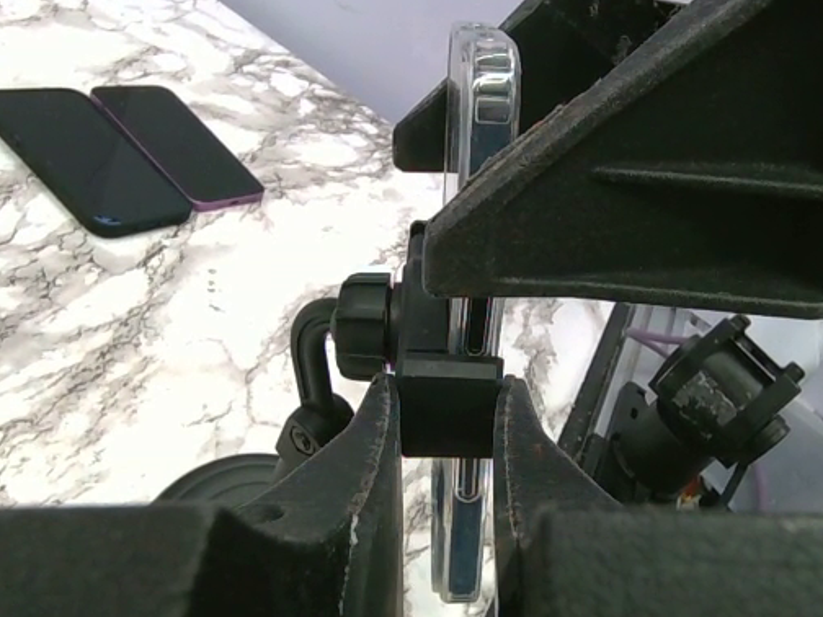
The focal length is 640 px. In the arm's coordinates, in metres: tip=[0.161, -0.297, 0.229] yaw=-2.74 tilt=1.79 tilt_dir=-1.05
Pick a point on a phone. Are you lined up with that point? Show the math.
Phone: pixel (57, 131)
Going straight down, the gripper lands at: (456, 392)
Error right in the picture ≈ -0.234 m
Error up in the picture ≈ 0.330 m
Picture right, in the arm's axes = (cos(yaw), sin(yaw)) = (cos(-2.74), sin(-2.74)) = (-0.920, -0.391)
Picture up, in the arm's axes = (-sin(yaw), cos(yaw)) = (0.391, -0.920)
Move = error right · picture right + error up · picture up = -0.234 · (-0.920, -0.391) + 0.330 · (0.391, -0.920) = (0.344, -0.212) m
New position = tip + move = (0.161, -0.297) + (0.344, -0.212) = (0.505, -0.509) m
Distance to move = √(0.344² + (-0.212)²) = 0.404 m
Lined up (within 0.02 m)? 0.404 ≥ 0.02, so no
